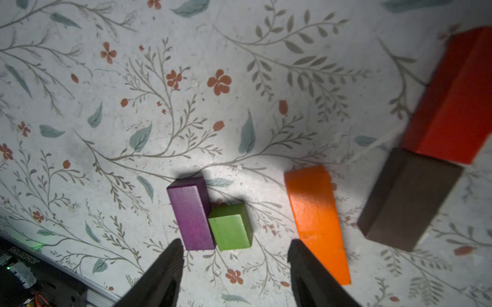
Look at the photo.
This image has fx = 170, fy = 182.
Robot, how far forward along the gripper's pointing direction is the green cube from your fingertips? Use a full sentence.
Answer: Along the gripper's pointing direction, the green cube lies ahead of the fingertips by 36 mm.
Is the target, the long orange block at (x=308, y=182), left or right of where the fingers are? Use a full sentence.
Answer: To grasp the long orange block at (x=308, y=182), the jaws have to slide right.
how far forward must the claw go to be level with the dark brown block at (x=417, y=179)
Use a full sentence.
Answer: The approach depth from the fingertips to the dark brown block at (x=417, y=179) is about 23 mm.
What's the left-right and up-down distance between where the gripper is pointing and the red block at (x=443, y=138)? Use a full sentence.
Answer: In the plane perpendicular to the gripper's axis, the tool must move to align with the red block at (x=443, y=138) by 112 mm right and 51 mm up.
Is 40 mm more than the distance from the fingertips to the purple block at (x=187, y=191)? Answer yes or no.
Answer: No
